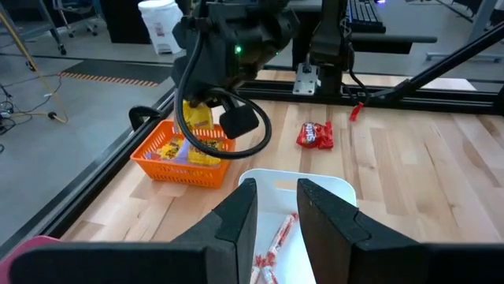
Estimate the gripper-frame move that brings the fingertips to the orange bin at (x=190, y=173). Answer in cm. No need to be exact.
The gripper should go 11 cm left, 12 cm down and 26 cm forward.
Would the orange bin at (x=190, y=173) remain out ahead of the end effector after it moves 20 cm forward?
yes
